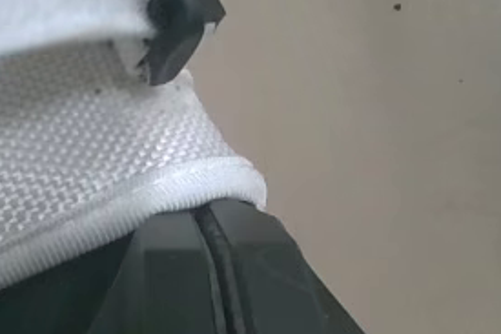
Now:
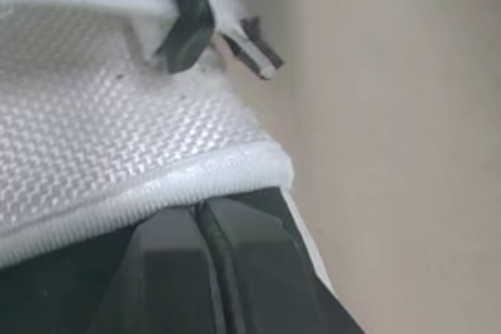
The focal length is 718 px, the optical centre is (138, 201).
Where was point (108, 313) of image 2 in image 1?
on the gripper
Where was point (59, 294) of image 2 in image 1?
[51, 308]
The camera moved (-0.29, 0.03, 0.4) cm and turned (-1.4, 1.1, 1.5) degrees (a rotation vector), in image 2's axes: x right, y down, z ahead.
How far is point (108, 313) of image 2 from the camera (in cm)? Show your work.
In image 1: it moves with the camera, so can't triangulate
Depth by eye ≈ 7.1 cm
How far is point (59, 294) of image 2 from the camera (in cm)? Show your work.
In image 1: (51, 308)
Lens distortion: small
Without the rotation = (51, 308) rotated by (1.4, -1.1, -1.5) degrees = (40, 293)
Shift in x = 40 - 59 = -19 px
Pixels from centre = 40 - 138 = -98 px
Depth = (focal length · move right - pixels from centre · move ahead) / shift = (718 · (-0.29) - (-98) · 0.4) / (-19) = (-208.22 - (-39.2)) / (-19) = -169.02 / (-19) = 8.9 cm
